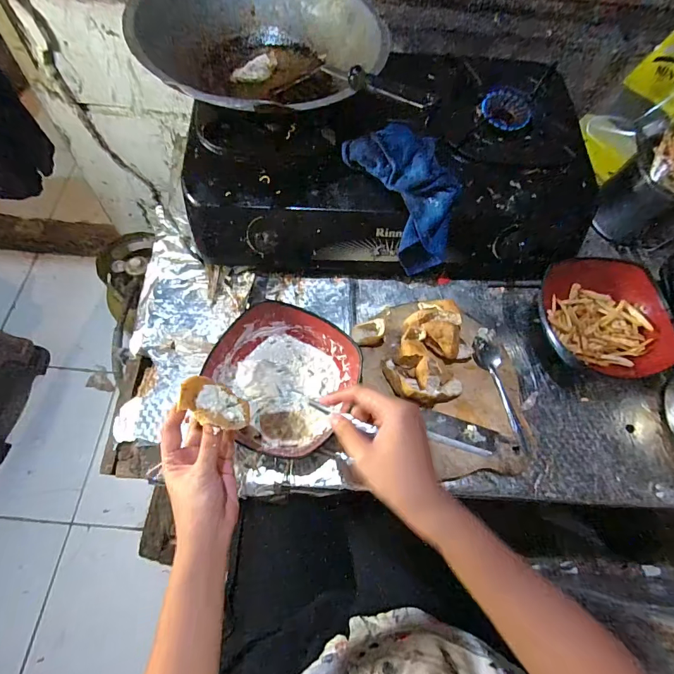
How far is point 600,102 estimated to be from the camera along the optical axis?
2.371ft

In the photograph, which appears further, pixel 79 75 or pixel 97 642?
pixel 97 642

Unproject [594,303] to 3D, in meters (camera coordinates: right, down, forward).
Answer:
(0.386, -0.050, 0.564)

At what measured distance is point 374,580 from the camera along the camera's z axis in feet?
1.654

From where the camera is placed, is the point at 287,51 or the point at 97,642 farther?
the point at 97,642

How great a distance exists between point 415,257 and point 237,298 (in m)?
0.270

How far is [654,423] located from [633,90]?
0.598 metres

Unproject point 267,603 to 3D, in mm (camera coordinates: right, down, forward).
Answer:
(-87, 333, 471)

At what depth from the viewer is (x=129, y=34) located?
424mm

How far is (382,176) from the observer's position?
0.504 meters

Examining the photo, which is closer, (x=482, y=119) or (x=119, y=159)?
(x=482, y=119)

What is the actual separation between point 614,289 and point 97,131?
1.098 meters

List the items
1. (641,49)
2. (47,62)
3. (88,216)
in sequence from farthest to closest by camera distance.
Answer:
(88,216) → (47,62) → (641,49)

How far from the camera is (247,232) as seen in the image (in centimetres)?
52.4

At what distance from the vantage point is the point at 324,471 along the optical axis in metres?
0.475

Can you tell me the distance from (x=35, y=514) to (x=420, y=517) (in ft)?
3.750

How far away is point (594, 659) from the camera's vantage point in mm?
299

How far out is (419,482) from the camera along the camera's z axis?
305 mm

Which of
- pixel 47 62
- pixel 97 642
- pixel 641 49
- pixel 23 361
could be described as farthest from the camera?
pixel 23 361

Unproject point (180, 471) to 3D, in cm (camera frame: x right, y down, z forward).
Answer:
(-15.0, 12.9, 36.2)

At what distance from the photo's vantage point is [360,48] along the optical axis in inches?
20.10

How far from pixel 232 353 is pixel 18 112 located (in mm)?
1104

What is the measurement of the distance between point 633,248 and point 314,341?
565mm
